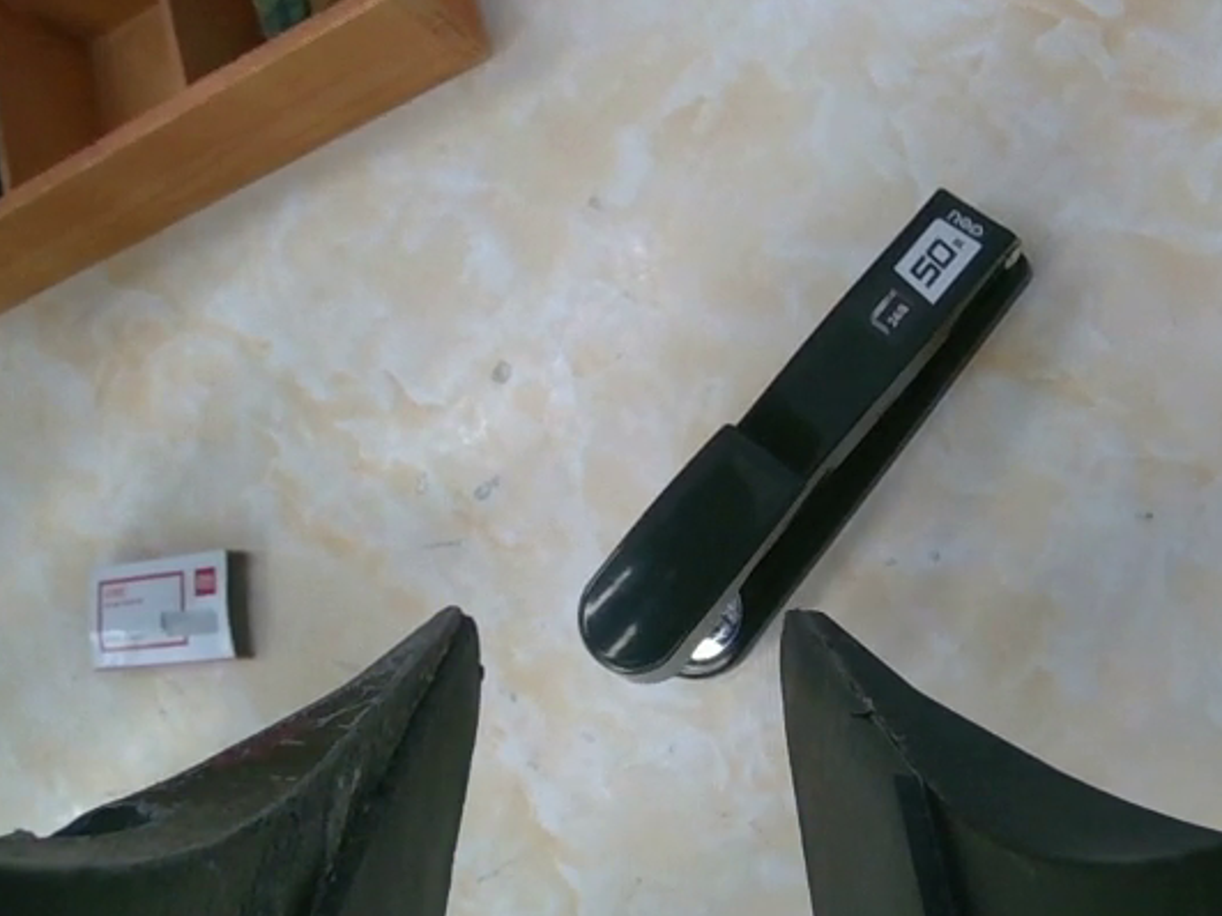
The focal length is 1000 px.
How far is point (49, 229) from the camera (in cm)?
36.4
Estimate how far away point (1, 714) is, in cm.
40.6
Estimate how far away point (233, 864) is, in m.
0.06
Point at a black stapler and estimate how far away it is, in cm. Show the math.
Pixel: (705, 569)
Edge pixels: (620, 673), (992, 221)
Apparent span = sqrt((992 - 620)**2 + (673 - 221)**2) = 585 px
Physical span ~ 14.1 cm
Distance = focal length * physical span / apparent span = 1000 * 14.1 / 585 = 24.1 cm
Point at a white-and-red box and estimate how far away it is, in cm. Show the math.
Pixel: (162, 599)
Edge pixels: (162, 559), (170, 663)
Apparent span = sqrt((170 - 162)**2 + (663 - 559)**2) = 104 px
Physical span ~ 3.7 cm
Distance = focal length * physical span / apparent span = 1000 * 3.7 / 104 = 35.6 cm
